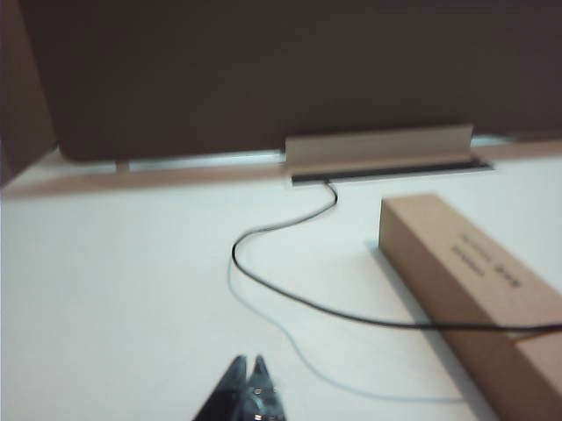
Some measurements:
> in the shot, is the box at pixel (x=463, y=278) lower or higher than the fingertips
Higher
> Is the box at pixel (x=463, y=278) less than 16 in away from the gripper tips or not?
Yes
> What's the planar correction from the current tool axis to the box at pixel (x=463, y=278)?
5.8 in right, 4.9 in down
